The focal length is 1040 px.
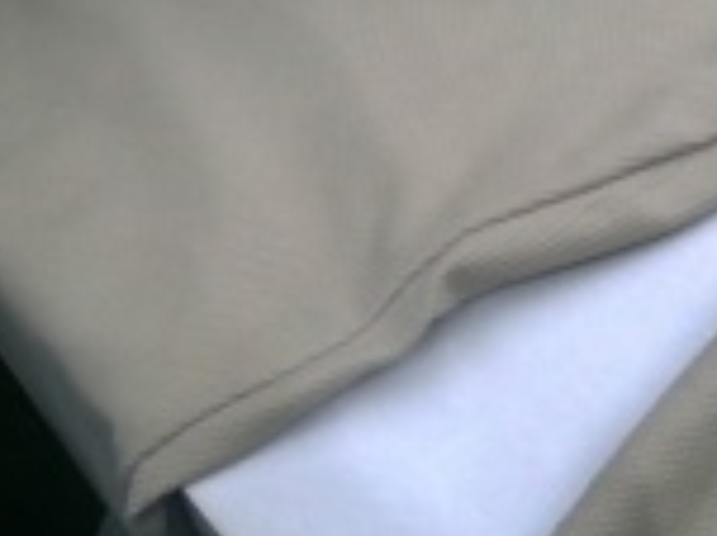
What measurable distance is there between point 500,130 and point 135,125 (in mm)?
67

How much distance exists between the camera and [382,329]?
0.160 m

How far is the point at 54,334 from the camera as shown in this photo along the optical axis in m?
0.166

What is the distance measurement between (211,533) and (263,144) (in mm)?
73

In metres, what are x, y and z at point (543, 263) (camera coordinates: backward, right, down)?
(-0.166, 0.030, -0.001)

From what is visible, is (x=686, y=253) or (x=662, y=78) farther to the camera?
(x=662, y=78)

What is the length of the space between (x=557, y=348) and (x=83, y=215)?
0.084 metres

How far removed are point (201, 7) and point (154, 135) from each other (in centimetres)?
3.7

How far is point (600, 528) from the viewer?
0.449 ft

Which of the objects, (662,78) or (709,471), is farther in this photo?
(662,78)

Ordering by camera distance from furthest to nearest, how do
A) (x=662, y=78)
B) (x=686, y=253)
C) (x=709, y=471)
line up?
(x=662, y=78) → (x=686, y=253) → (x=709, y=471)

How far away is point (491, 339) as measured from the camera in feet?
0.524

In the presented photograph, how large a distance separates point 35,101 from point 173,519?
0.090 metres

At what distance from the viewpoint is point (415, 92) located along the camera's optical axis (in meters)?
0.194

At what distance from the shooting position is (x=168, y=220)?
0.178 metres

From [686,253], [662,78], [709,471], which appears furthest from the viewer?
[662,78]

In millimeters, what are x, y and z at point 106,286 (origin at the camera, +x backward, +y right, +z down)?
(-170, -41, 3)

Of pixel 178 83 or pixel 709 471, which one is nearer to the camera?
pixel 709 471

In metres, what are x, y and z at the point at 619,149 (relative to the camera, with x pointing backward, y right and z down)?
(-0.181, 0.046, -0.021)

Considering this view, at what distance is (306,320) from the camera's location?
0.161 meters

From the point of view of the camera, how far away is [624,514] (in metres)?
0.138

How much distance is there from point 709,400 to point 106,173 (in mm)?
110

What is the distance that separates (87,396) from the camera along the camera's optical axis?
0.158 m
